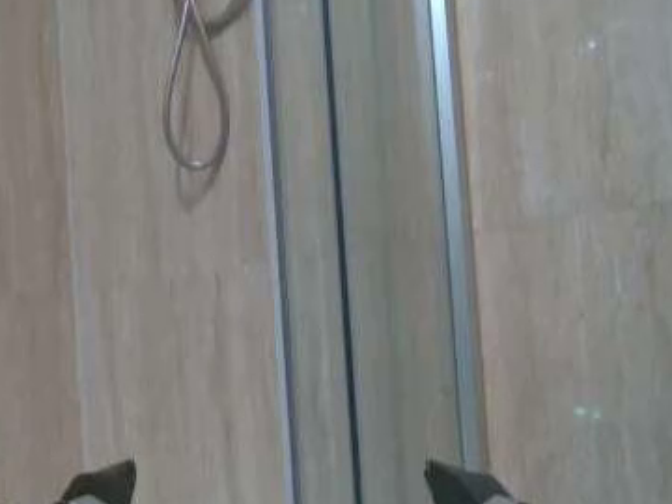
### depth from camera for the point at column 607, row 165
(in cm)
It's roughly 91.0 centimetres from the lens.

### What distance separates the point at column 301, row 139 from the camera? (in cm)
Approximately 59.2 centimetres.

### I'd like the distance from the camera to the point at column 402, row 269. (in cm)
98.4 centimetres or so.

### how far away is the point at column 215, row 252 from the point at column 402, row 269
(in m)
Looks like 0.370 metres.

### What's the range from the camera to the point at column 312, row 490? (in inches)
That's 22.6 inches.

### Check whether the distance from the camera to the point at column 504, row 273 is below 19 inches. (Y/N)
N.

